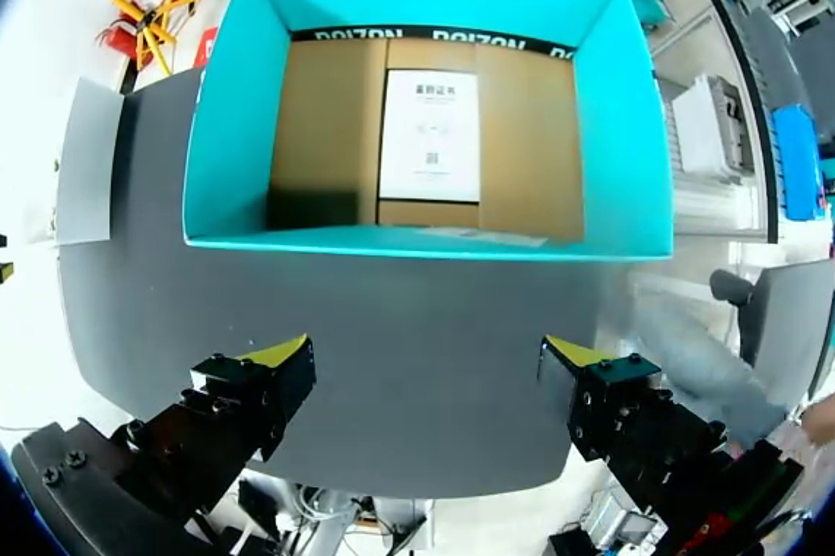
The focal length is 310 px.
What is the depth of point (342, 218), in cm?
34.2
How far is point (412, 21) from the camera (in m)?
0.303
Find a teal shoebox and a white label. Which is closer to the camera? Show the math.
Teal shoebox: at (237, 110), depth ≈ 24.7 cm
White label: at (432, 130), depth ≈ 34.4 cm
Compare the depths: 24.7 < 34.4
Answer: teal shoebox
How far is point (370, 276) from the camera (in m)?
0.348
